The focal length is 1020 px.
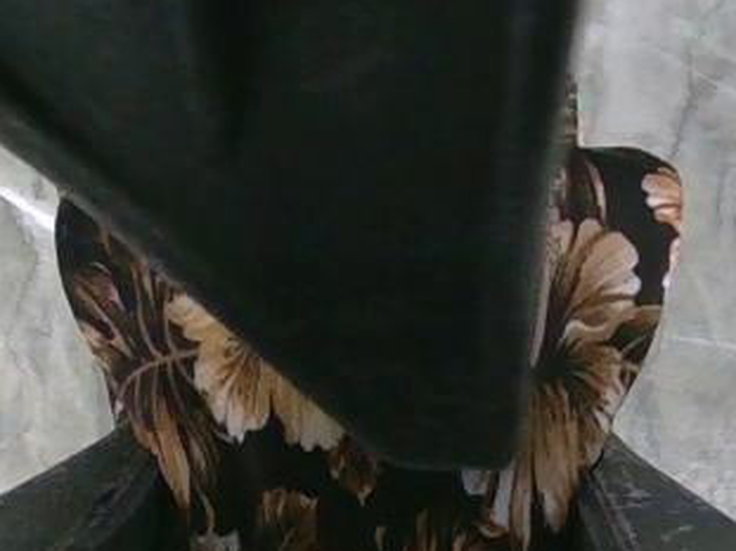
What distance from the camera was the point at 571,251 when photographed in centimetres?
9.8

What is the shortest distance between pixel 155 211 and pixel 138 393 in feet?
0.13

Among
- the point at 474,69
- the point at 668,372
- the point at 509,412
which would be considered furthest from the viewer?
the point at 668,372

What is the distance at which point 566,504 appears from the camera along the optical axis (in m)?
0.10

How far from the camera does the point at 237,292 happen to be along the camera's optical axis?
0.07m

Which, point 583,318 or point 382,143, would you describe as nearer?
point 382,143

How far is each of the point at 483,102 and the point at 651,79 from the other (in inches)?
4.12

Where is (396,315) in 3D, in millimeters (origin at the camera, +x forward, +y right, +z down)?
(72, 2, 3)

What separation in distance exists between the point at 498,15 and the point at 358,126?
11 mm

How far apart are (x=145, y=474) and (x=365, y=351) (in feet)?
0.12

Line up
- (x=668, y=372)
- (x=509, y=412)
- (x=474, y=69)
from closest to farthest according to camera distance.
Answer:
(x=474, y=69)
(x=509, y=412)
(x=668, y=372)

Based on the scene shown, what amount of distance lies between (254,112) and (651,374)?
10.6 centimetres

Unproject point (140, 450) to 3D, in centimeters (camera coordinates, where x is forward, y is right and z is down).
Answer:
(10.7, -2.3, 1.8)

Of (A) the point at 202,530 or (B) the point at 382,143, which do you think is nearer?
(B) the point at 382,143

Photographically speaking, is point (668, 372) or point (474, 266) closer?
point (474, 266)

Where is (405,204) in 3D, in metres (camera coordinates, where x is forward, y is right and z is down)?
(0.064, 0.002, -0.004)

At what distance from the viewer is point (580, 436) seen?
0.345ft

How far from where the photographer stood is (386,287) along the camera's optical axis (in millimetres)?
70

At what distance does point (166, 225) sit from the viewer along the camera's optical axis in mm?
69

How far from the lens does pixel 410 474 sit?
0.10m

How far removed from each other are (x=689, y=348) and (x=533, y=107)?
0.339 ft

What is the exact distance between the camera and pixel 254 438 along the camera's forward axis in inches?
3.86

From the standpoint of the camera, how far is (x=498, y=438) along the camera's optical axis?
0.280ft
